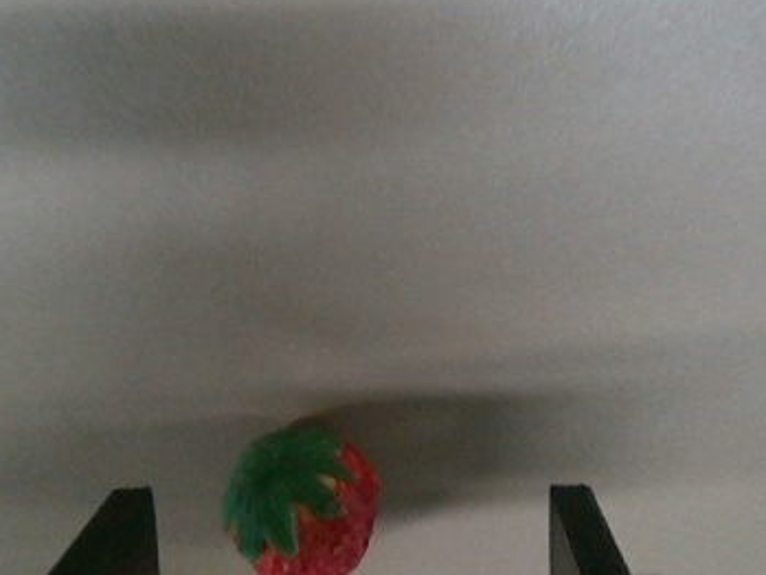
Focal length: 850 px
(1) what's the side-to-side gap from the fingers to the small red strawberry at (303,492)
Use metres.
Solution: left 0.010 m
